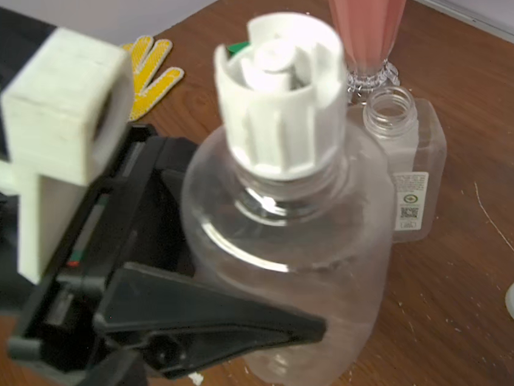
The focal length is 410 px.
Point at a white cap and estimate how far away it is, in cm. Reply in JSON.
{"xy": [283, 98], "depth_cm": 9.1}
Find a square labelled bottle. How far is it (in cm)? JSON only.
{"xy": [400, 118], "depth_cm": 33.0}
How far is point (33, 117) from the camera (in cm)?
10.5
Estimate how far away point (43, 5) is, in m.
0.600
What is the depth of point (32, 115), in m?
0.105
